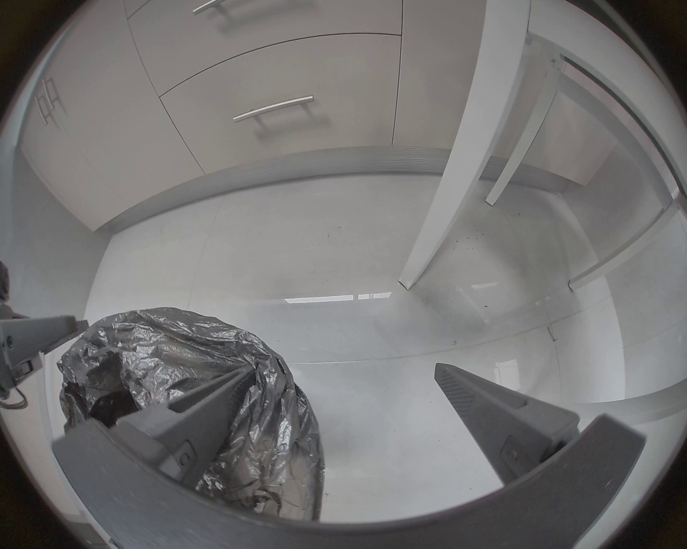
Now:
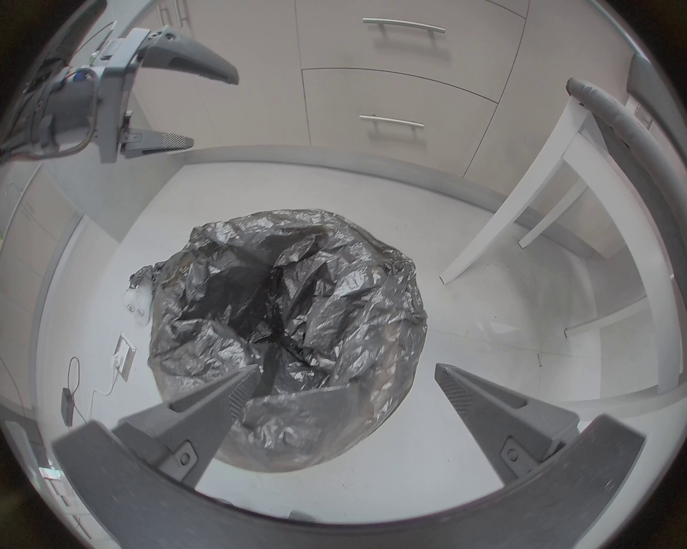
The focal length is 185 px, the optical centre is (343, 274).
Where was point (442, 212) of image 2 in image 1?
[382, 196]
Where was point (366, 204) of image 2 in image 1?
[287, 219]
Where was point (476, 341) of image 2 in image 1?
[469, 347]
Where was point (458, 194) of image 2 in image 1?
[396, 167]
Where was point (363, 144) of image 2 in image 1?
[258, 150]
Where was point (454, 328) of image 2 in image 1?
[437, 342]
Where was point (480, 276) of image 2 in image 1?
[451, 260]
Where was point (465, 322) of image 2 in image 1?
[448, 330]
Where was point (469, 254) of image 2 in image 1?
[425, 249]
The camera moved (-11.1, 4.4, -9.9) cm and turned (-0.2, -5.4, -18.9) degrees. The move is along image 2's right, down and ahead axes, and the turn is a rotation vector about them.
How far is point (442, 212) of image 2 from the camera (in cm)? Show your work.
Same point in image 1: (382, 196)
Lens distortion: too large to triangulate
Depth by eye ≈ 51.7 cm
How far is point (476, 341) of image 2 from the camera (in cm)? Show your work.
Same point in image 1: (469, 347)
Lens distortion: too large to triangulate
Depth by eye ≈ 35.3 cm
